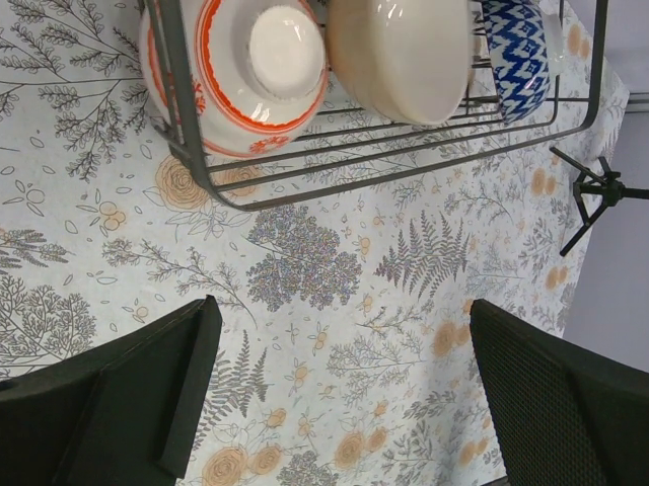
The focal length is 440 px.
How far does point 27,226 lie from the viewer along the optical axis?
9.81 inches

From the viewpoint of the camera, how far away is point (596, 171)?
71.9 centimetres

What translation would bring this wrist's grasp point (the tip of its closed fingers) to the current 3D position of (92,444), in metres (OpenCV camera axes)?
(-0.046, 0.015, -0.072)

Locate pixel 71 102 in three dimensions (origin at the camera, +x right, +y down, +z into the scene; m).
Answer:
(-0.141, -0.078, 0.250)

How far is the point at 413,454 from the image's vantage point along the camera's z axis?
0.533 metres

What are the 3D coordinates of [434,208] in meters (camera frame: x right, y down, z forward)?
(0.119, -0.038, 0.466)

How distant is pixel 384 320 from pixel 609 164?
584mm

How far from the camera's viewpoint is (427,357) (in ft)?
1.679

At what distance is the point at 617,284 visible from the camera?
2.513 feet

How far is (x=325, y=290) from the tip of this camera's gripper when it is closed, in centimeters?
24.4

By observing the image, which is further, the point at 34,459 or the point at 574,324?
the point at 574,324

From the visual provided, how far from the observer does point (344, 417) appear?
1.443 feet

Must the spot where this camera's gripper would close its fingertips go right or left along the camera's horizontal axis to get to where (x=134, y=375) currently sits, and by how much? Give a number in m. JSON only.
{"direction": "left", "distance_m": 0.045}

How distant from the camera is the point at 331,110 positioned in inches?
14.14

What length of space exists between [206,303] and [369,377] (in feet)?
1.137

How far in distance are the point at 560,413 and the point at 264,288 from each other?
0.286m

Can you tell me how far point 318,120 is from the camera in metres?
0.354

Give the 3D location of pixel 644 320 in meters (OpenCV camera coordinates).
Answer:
(0.561, 0.136, 0.727)

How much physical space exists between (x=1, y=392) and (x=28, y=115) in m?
0.220

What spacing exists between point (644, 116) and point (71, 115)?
0.911 metres

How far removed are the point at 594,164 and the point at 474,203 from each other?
354 millimetres

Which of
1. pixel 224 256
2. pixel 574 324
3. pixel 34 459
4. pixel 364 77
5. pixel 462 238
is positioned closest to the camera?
pixel 34 459

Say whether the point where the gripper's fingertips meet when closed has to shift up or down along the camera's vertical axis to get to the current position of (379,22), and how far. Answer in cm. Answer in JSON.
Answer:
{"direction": "up", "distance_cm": 14.2}

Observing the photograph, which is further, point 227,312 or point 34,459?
point 227,312

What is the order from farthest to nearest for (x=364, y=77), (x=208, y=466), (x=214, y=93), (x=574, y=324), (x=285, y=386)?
1. (x=574, y=324)
2. (x=285, y=386)
3. (x=208, y=466)
4. (x=364, y=77)
5. (x=214, y=93)

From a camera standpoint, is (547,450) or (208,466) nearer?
(547,450)

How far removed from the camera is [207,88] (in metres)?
0.227
